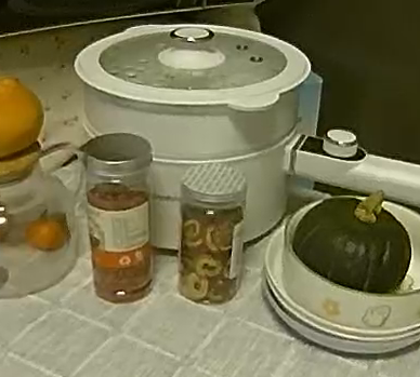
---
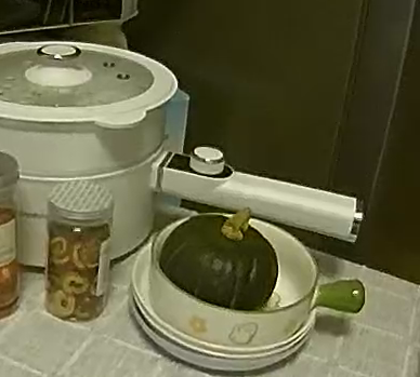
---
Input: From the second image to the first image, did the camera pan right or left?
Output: Left
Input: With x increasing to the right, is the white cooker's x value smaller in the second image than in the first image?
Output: Yes
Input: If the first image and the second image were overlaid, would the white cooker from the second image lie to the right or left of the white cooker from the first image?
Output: Left
